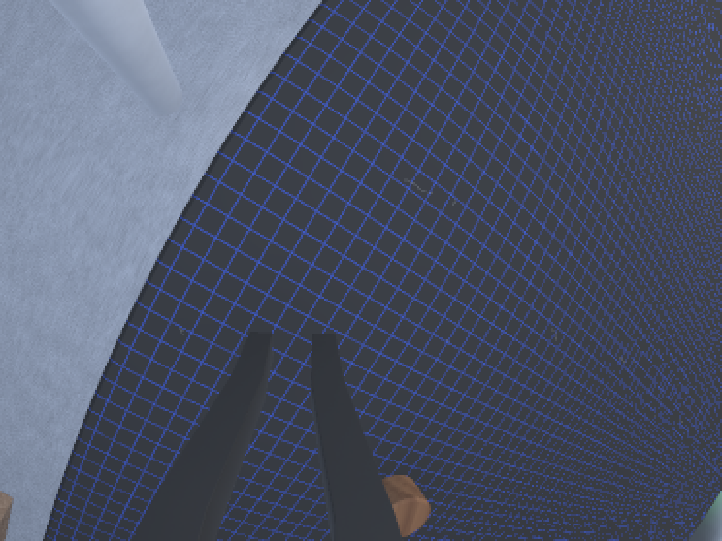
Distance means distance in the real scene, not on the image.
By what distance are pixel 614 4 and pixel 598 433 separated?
0.310 meters

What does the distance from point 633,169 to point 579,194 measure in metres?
0.064

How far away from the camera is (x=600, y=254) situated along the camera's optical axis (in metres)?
0.216

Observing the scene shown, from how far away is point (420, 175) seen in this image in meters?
0.167

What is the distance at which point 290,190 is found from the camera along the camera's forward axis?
0.494 ft

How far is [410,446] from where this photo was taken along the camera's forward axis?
194 millimetres

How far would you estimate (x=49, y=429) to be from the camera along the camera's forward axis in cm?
81.2

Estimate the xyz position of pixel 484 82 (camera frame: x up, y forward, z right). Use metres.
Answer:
(0.088, 0.170, 0.061)

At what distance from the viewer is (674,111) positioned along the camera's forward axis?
0.229 metres

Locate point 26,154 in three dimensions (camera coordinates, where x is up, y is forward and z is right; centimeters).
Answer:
(28.1, 68.6, -79.9)

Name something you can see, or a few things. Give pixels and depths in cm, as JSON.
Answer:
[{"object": "cylinder", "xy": [406, 503], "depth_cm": 17.3}]

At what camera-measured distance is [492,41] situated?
0.167 meters

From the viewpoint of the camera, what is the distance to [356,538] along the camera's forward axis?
0.225 feet

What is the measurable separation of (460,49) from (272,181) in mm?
108

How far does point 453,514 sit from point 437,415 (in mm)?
87
